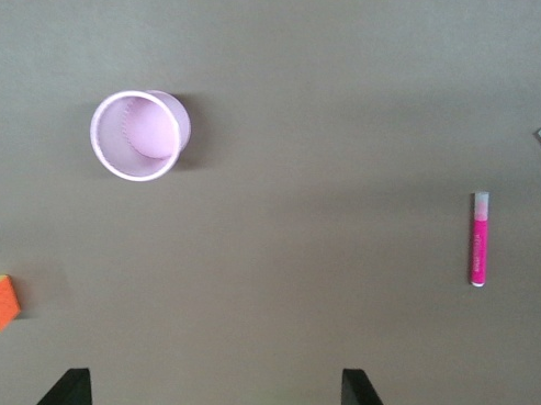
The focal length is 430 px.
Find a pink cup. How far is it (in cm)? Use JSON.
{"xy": [139, 134], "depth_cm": 51.7}
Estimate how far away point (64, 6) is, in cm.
47.5
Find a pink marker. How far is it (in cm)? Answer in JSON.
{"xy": [481, 240], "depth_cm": 55.5}
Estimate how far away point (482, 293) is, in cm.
58.9
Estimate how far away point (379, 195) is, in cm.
54.4
